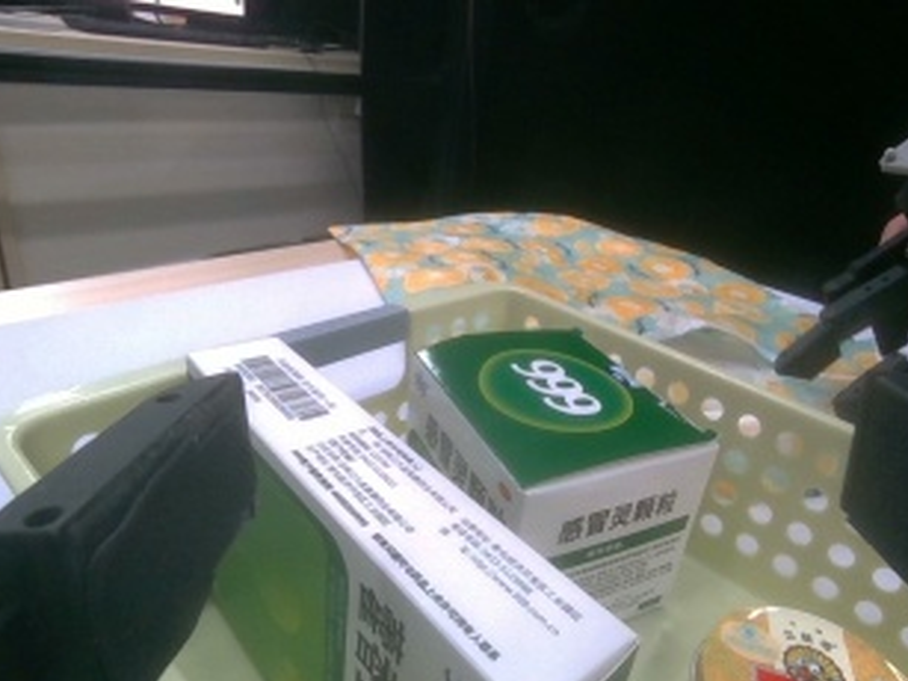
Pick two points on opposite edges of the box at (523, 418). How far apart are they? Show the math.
Actual size ≈ 11.3 cm
Endpoints: (430, 348), (685, 540)
Size in pixels = √((685 − 430)² + (540 − 348)²) = 319 px
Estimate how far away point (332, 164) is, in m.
1.79
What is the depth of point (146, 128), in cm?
142.5
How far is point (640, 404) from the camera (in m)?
0.22
